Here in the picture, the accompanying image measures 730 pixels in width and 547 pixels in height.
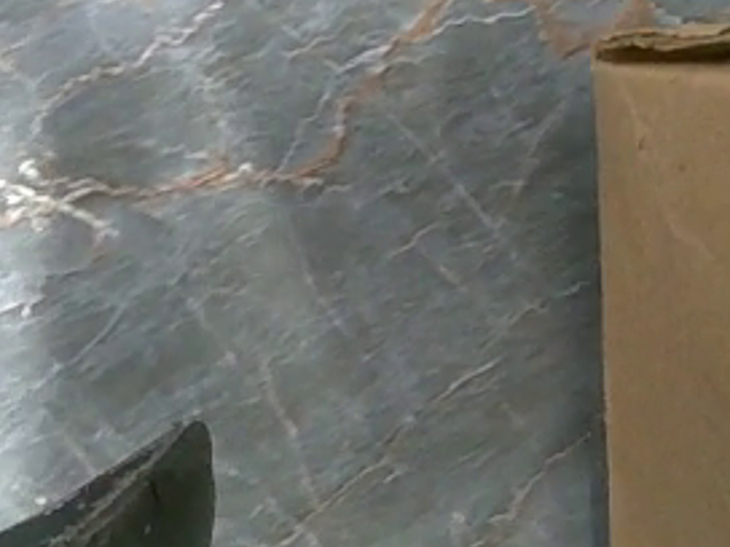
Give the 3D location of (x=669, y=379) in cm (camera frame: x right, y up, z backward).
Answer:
(3.7, -1.3, -12.4)

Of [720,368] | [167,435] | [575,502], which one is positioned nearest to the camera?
[720,368]

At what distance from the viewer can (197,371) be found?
0.516ft

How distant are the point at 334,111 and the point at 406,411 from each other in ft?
0.153

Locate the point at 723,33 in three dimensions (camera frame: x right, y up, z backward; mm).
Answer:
(47, 31, -135)

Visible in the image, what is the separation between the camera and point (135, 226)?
0.152m

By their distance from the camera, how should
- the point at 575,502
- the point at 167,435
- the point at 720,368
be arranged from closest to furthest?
the point at 720,368, the point at 167,435, the point at 575,502

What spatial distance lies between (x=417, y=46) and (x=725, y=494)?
0.245 ft

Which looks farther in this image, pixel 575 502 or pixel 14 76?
pixel 575 502

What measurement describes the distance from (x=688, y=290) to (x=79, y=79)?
0.281ft

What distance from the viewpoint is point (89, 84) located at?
147 millimetres

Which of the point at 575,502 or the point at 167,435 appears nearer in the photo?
the point at 167,435

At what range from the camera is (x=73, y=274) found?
153 mm

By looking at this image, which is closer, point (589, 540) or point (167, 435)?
point (167, 435)

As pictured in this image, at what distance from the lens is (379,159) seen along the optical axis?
15.3 cm

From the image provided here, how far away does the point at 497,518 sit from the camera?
0.546 ft

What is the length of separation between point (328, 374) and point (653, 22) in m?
0.070

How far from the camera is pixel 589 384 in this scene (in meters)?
0.163

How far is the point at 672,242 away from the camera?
0.119 m

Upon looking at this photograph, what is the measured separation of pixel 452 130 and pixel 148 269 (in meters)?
0.048

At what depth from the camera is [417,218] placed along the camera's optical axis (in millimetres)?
155

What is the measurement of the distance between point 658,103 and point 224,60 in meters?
0.061

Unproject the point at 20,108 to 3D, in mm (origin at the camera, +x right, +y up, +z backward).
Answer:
(-46, 22, -147)
